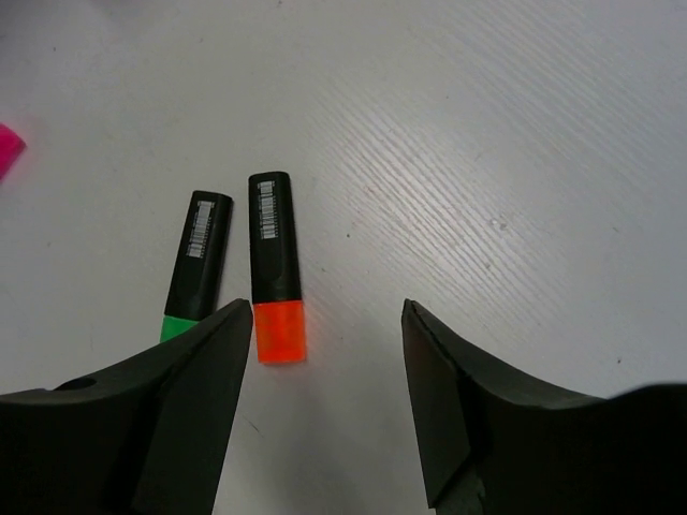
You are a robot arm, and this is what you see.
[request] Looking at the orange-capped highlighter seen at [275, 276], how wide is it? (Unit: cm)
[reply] 2.5 cm
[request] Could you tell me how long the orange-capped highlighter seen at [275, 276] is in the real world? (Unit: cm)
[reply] 10.4 cm
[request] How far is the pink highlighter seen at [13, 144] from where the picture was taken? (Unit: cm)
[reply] 26.1 cm
